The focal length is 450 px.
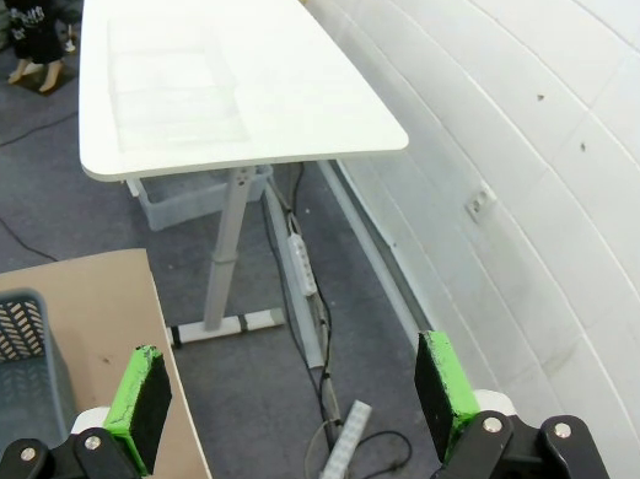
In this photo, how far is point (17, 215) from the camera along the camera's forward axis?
149.9 centimetres

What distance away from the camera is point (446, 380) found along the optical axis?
112 millimetres

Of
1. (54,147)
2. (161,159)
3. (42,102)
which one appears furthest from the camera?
(42,102)

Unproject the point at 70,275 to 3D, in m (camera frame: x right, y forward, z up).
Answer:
(-0.303, 0.490, -0.042)

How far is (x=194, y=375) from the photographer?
1.338 meters

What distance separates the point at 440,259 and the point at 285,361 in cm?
63.2

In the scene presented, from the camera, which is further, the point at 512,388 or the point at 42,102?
the point at 42,102

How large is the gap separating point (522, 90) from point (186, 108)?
2.854 ft

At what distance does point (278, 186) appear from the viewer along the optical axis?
6.368 ft

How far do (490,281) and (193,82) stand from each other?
101.9 cm

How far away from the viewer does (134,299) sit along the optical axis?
49.7 cm

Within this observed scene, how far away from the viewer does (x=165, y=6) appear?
0.980 metres

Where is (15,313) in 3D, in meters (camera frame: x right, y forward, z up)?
(-0.279, 0.343, -0.066)

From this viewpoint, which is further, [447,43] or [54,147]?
[54,147]

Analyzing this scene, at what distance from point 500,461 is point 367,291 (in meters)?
1.647

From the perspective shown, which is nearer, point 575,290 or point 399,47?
point 575,290

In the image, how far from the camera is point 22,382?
0.391m

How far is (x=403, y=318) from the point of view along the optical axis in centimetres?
166.4

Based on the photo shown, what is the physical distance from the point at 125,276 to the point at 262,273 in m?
1.158

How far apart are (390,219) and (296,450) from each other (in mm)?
939

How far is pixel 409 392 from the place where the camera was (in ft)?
4.921

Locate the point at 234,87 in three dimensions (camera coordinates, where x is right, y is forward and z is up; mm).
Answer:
(-161, 812, 288)

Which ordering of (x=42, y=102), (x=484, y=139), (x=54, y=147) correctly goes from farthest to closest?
(x=42, y=102), (x=54, y=147), (x=484, y=139)
